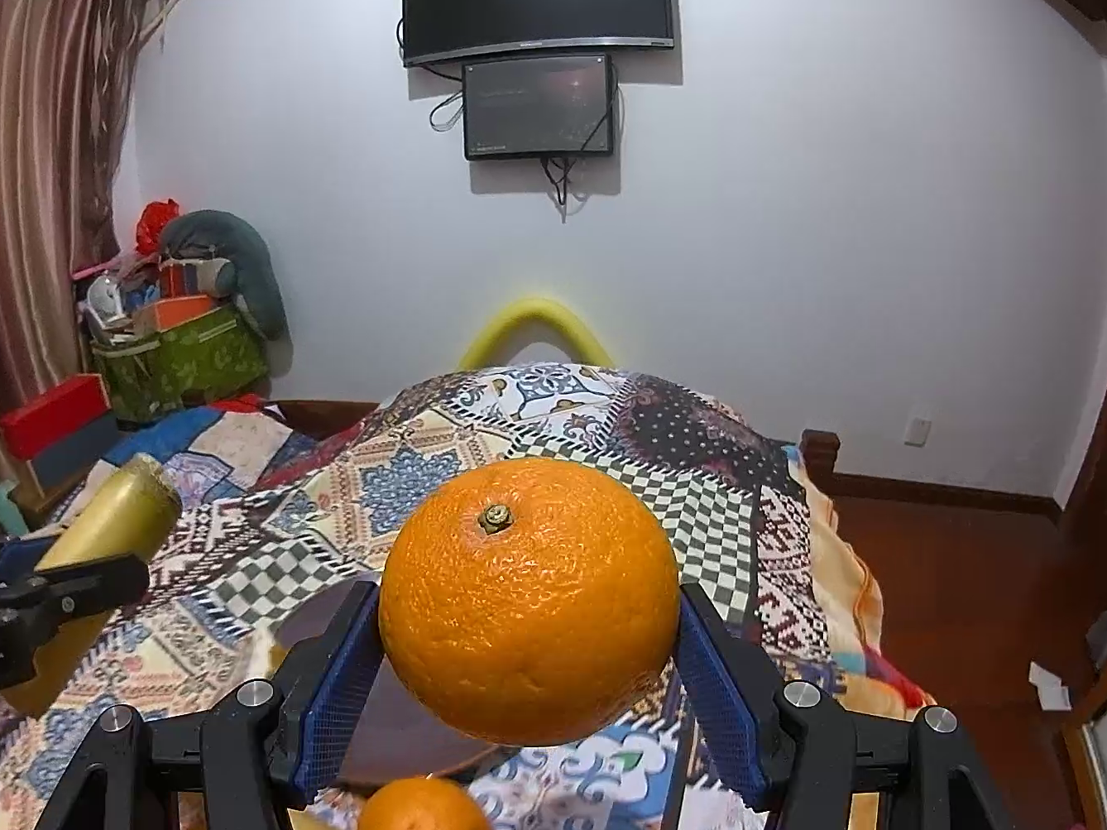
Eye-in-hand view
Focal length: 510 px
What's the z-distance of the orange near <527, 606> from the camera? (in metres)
It's roughly 0.085m from the lens.
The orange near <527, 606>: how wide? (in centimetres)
Around 6.0cm, I'd say.
